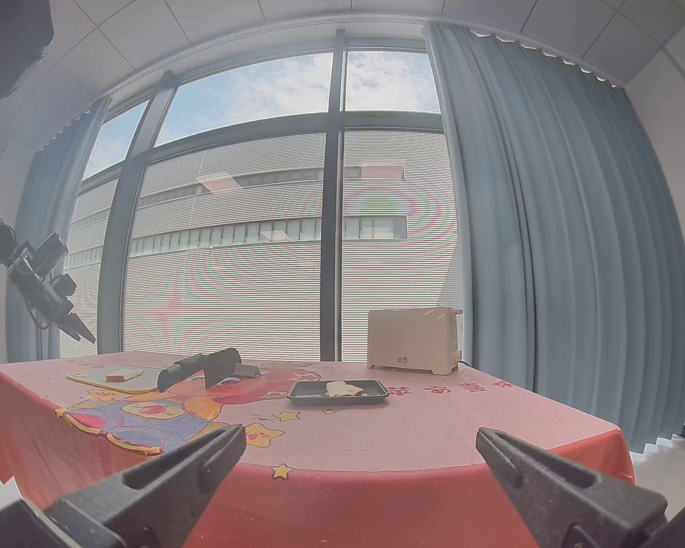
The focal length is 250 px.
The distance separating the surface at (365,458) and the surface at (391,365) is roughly 422 mm.
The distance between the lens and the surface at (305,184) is 1252 mm.
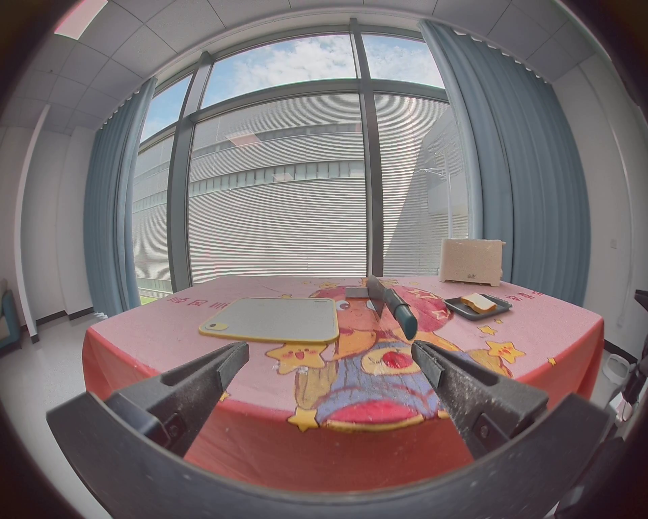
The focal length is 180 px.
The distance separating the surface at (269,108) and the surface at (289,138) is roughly 322 mm.
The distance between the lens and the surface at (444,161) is 881 mm.
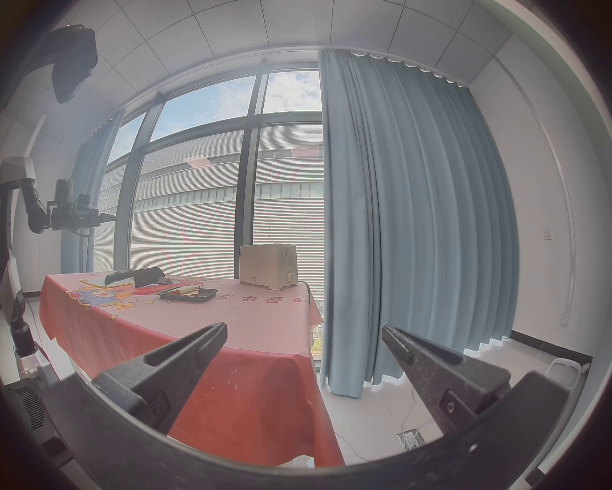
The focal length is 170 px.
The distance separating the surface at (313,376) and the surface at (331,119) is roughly 1264 mm.
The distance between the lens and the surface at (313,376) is 175 mm.
